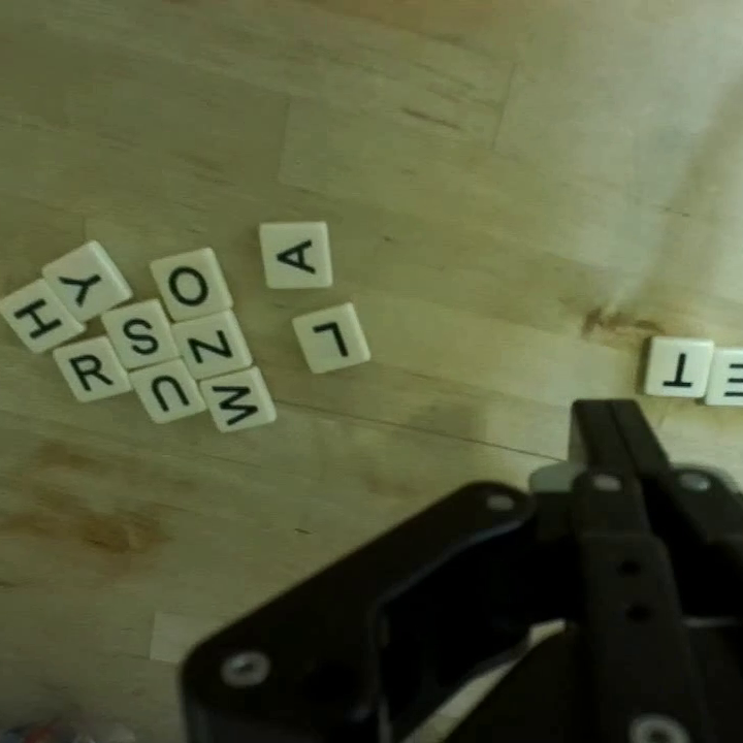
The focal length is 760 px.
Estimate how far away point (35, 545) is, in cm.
26.1
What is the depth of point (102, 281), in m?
0.217
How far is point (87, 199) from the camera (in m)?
0.212
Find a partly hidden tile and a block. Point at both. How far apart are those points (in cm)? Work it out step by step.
Partly hidden tile: at (85, 277), depth ≈ 21.6 cm
Block: at (34, 313), depth ≈ 22.1 cm
Offset in the image plane ≈ 2.0 cm
Depth offset = 22.1 - 21.6 = 0.5 cm
Distance = sqrt(offset in the image plane^2 + depth offset^2) = sqrt(2.0^2 + 0.5^2) = 2.1 cm
